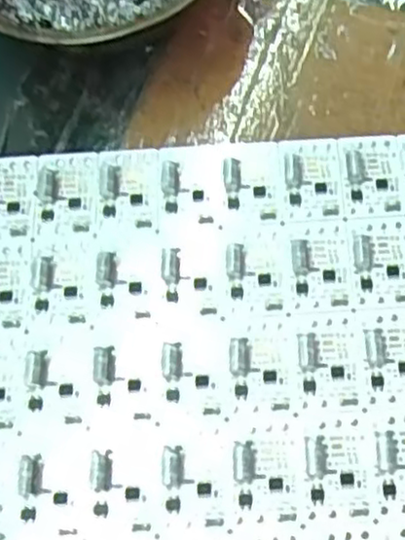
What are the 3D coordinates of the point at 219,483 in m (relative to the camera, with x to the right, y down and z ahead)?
(0.006, 0.077, 0.250)

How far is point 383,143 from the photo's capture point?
30.1cm

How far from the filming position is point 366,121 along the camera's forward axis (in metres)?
0.310

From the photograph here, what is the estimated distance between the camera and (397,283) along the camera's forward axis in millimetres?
273

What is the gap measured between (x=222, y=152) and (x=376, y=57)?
0.282 ft

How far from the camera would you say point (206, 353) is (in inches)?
10.70

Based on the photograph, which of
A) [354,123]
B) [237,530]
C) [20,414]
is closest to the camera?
[237,530]

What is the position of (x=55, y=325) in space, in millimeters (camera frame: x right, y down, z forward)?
(-56, 22, 285)

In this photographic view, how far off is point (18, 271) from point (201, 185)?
82 millimetres

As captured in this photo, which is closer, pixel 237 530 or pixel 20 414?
pixel 237 530

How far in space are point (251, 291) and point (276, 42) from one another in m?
0.126

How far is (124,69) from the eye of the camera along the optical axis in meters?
0.340

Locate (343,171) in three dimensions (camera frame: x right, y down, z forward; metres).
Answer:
(0.059, -0.041, 0.296)

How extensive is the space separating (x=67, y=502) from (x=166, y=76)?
19.0cm

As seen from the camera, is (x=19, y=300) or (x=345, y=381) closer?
(x=345, y=381)

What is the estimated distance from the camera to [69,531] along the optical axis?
0.821ft

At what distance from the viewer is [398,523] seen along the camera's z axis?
23.5 centimetres

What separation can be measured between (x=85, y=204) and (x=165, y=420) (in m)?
0.100

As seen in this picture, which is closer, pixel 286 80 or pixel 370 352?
pixel 370 352

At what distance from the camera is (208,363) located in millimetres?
270

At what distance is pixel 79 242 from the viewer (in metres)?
0.300

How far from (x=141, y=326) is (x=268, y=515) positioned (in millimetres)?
88

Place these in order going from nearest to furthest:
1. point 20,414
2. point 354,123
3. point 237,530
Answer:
point 237,530
point 20,414
point 354,123
